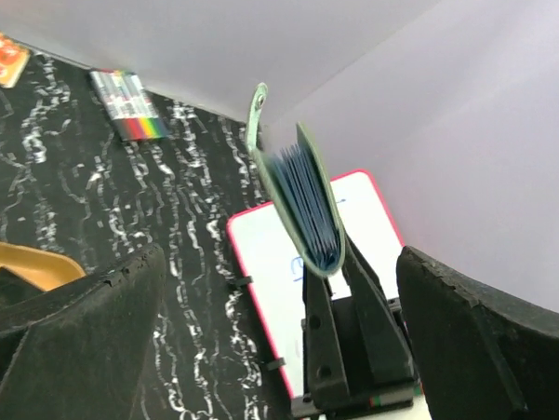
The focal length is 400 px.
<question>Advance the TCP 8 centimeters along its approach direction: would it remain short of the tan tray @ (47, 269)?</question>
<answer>yes</answer>
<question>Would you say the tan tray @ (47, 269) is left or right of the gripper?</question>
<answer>Left, judging by the image.</answer>
